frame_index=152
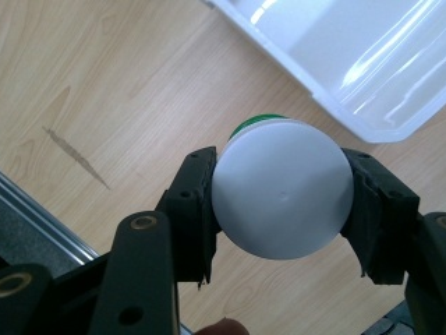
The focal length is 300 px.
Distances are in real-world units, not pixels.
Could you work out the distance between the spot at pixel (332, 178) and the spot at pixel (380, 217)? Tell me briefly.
My estimate is 2 cm.
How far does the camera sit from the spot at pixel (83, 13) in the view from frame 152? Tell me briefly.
Roughly 29 cm.
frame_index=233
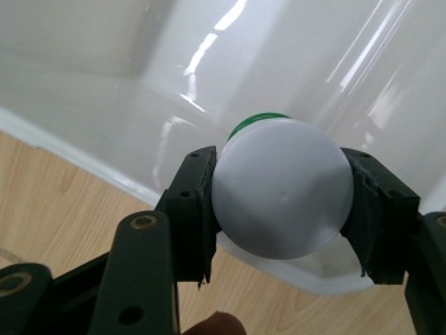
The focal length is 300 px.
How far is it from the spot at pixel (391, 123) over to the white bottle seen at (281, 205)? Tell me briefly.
About 16 cm, straight-line.
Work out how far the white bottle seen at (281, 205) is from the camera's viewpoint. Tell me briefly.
The white bottle seen at (281, 205) sits about 9 cm away.
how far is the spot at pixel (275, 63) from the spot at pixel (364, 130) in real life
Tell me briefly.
It's about 8 cm.
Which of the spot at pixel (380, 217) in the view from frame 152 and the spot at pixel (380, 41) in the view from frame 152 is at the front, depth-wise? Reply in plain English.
The spot at pixel (380, 217) in the view from frame 152, it seems.
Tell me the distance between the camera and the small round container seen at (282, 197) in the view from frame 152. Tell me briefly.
9 cm, roughly.
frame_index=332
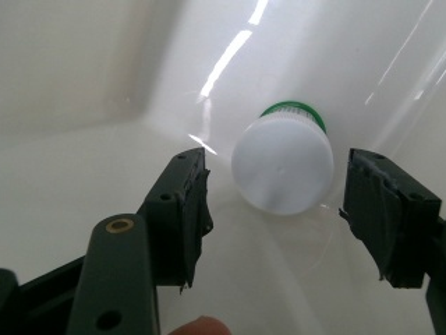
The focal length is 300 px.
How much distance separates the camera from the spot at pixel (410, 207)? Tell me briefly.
The camera is 7 cm from the spot at pixel (410, 207).
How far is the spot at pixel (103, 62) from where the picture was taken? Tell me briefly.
17 cm.
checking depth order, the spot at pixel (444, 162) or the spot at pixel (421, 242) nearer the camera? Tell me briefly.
The spot at pixel (421, 242), it seems.
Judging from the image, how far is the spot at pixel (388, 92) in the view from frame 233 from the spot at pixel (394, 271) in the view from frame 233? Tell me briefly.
About 16 cm.
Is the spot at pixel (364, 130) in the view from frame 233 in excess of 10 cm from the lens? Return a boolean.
True
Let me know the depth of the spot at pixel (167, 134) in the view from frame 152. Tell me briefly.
The depth is 31 cm.
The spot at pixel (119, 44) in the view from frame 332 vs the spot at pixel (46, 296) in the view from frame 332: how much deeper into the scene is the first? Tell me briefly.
10 cm, approximately.
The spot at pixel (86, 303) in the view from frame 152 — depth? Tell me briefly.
Depth: 7 cm.
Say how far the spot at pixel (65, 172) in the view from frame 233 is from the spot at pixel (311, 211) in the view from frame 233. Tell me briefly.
Around 23 cm.
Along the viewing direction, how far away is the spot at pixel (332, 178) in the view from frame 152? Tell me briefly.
Roughly 9 cm.
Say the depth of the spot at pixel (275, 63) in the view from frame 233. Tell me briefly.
It's 20 cm away.
